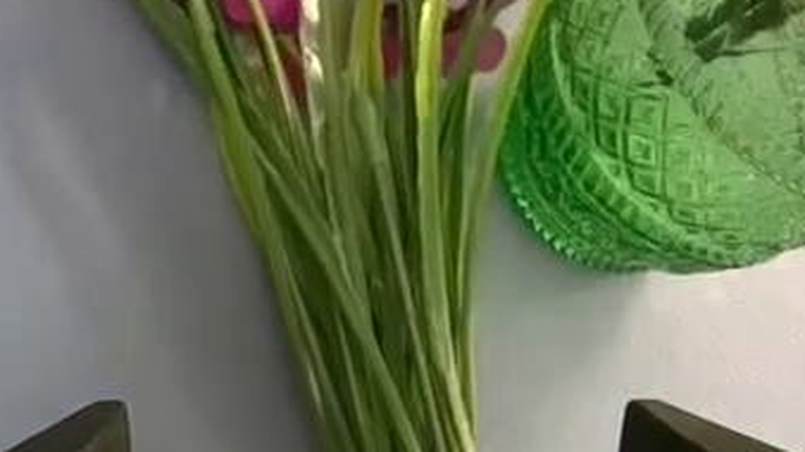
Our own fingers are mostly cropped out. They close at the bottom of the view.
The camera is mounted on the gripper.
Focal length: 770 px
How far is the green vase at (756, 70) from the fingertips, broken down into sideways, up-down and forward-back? right by 5.8 cm, up by 4.8 cm, forward by 3.1 cm
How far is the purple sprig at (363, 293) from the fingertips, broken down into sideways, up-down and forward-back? left by 0.4 cm, up by 1.2 cm, forward by 2.8 cm
